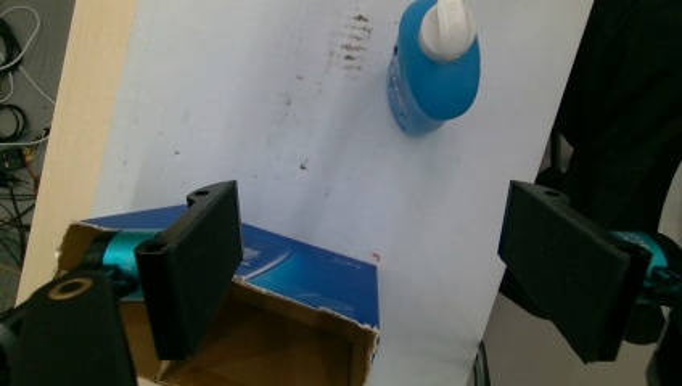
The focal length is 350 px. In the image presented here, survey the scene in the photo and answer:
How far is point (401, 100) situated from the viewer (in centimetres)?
30.9

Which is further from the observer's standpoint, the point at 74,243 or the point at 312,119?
the point at 312,119

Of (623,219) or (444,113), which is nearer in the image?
(444,113)

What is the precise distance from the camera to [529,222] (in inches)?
3.60

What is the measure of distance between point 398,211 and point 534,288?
314 mm

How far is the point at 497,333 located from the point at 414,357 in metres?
0.831

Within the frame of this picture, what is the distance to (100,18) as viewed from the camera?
0.432m

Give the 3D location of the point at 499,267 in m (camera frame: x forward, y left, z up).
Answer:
(0.399, -0.184, -0.087)

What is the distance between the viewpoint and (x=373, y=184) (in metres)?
0.403

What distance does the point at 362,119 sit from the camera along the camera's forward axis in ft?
1.310

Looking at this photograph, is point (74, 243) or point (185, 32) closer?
point (74, 243)

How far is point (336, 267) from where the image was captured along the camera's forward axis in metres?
0.357

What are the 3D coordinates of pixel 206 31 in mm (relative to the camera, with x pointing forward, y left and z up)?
(407, 156, 189)

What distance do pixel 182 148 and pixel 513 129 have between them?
15.18 inches

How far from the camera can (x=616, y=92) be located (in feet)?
1.335

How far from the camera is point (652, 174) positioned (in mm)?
380

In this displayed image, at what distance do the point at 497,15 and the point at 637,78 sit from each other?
0.597 ft

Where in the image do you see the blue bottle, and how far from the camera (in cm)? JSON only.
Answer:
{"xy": [433, 73], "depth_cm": 23.0}
